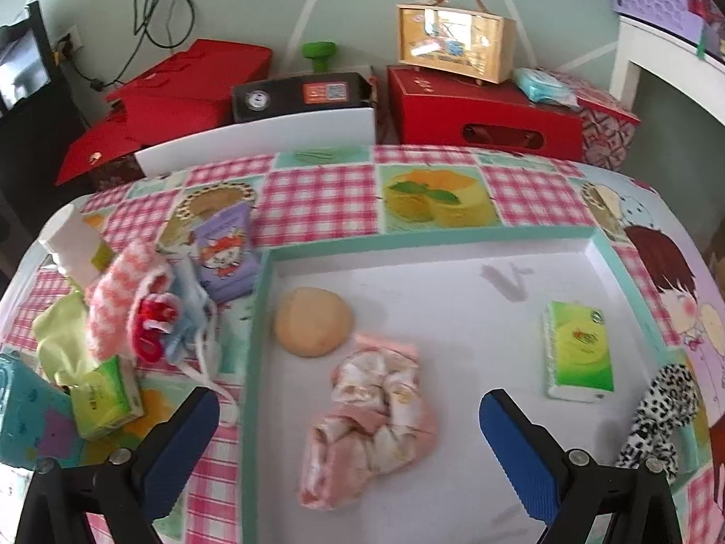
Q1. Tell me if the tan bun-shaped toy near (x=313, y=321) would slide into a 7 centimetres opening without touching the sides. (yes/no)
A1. yes

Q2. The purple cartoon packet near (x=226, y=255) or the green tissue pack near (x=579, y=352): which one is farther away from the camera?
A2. purple cartoon packet

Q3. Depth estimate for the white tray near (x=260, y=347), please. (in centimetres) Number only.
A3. 19.1

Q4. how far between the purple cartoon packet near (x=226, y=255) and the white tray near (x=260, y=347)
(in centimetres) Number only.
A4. 9.6

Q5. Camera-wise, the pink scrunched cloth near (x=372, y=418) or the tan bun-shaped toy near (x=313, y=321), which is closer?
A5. pink scrunched cloth

